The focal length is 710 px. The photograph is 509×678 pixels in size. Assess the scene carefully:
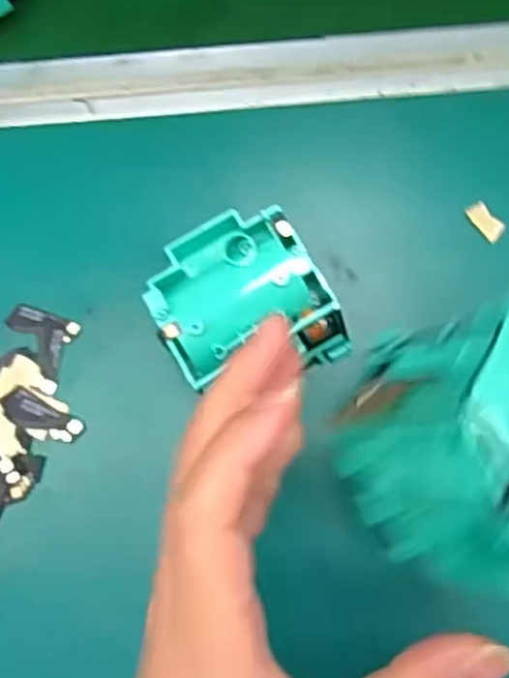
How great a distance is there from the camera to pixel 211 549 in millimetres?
193

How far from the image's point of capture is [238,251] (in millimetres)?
321

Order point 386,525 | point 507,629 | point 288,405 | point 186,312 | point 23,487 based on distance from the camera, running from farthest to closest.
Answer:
point 507,629
point 23,487
point 186,312
point 386,525
point 288,405

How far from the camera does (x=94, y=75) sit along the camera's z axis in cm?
37.5

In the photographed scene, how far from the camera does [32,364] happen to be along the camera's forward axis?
35.7 centimetres

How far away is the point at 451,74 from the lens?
0.357 meters

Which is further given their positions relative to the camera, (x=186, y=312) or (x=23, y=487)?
(x=23, y=487)

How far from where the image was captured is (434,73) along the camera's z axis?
1.170 feet

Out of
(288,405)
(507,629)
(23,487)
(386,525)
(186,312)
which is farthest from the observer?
(507,629)

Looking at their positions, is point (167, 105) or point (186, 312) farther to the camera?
point (167, 105)

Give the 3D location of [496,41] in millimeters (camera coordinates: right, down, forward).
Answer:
(129, -159, 359)

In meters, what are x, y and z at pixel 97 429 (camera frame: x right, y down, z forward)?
(-0.075, 0.043, 0.351)

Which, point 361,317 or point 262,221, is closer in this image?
point 262,221

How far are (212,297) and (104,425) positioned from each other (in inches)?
3.43

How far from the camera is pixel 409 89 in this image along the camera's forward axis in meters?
0.361

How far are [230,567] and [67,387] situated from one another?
0.600ft

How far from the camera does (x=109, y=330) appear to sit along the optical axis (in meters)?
0.360

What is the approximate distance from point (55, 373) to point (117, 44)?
0.204 metres

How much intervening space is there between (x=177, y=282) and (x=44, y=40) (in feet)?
0.651

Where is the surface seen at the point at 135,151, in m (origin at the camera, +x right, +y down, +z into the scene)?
(-0.070, -0.111, 0.414)

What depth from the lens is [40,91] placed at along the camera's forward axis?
0.373 metres

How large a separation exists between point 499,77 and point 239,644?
0.302 m

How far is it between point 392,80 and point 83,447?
0.242m
